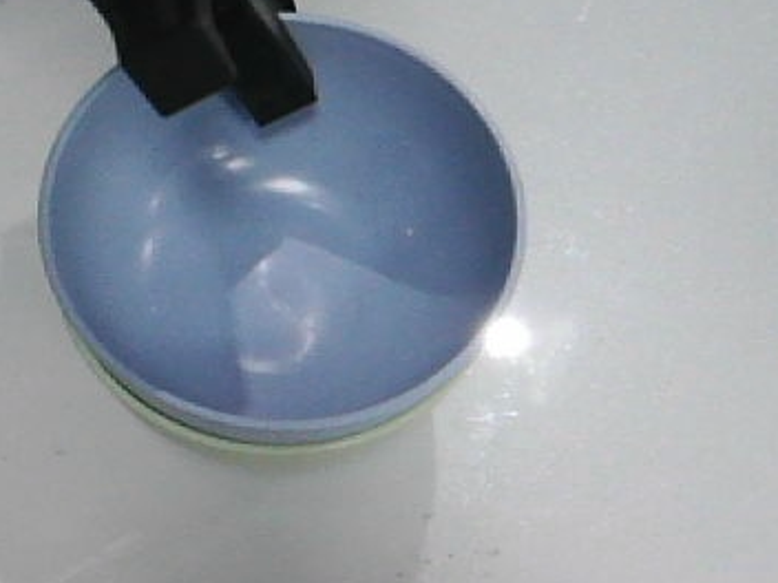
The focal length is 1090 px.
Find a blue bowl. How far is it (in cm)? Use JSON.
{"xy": [284, 281], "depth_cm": 38.2}
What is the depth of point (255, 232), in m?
0.380
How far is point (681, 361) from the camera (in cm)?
38.7
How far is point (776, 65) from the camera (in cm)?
45.3
